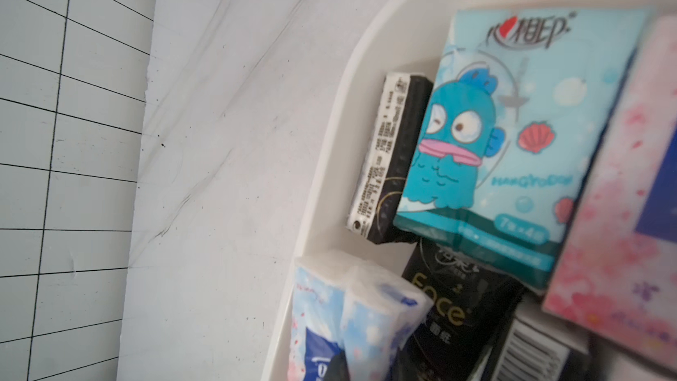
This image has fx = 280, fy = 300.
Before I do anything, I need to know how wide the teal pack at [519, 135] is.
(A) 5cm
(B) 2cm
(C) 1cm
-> A
